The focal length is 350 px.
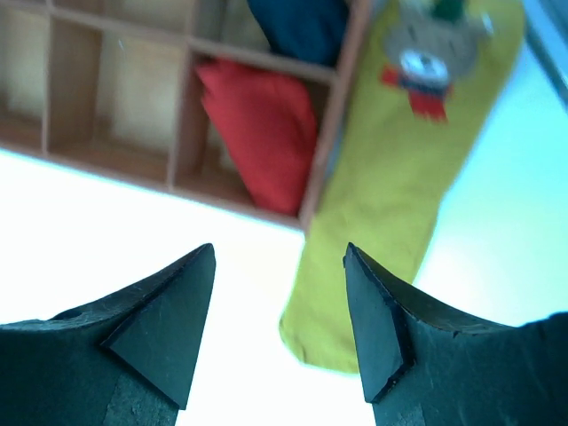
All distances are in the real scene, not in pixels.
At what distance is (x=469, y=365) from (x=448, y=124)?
0.646 ft

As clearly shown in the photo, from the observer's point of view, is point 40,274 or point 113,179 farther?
point 40,274

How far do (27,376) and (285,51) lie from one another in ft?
0.60

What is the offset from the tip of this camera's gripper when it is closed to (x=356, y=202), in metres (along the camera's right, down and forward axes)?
(0.050, -0.024, 0.088)

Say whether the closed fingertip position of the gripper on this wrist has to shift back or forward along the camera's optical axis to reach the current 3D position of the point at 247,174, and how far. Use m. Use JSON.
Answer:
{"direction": "forward", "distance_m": 0.057}

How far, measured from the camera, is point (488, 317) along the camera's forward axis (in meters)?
0.25

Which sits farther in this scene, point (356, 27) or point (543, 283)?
point (543, 283)

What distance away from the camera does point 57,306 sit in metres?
0.31

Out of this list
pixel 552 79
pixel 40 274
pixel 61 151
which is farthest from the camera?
pixel 40 274

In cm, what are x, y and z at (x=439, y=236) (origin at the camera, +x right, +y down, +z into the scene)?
(10.4, 1.8, 24.2)

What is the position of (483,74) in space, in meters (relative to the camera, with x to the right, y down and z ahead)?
(0.113, -0.081, 0.203)

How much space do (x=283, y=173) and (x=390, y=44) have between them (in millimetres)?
101

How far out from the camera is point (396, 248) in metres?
0.24

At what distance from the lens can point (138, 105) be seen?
0.812 feet

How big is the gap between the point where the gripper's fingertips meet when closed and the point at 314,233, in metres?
0.10

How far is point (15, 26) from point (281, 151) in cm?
21.7

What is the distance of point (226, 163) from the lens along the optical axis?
0.25 metres

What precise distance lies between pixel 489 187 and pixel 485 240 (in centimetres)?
3.7

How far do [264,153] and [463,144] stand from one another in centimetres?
12.5

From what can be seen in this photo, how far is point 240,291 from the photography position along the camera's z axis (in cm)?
27.7

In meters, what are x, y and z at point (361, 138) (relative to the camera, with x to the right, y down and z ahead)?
(0.046, -0.047, 0.226)

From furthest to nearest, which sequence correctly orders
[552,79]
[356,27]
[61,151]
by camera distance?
[61,151] > [552,79] > [356,27]

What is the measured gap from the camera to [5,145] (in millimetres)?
220

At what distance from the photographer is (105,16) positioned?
0.23 meters

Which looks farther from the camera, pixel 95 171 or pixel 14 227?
pixel 14 227

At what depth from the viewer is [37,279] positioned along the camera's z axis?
1.009 feet

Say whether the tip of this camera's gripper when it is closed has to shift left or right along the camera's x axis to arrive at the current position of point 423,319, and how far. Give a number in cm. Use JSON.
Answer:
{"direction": "right", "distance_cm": 3.3}
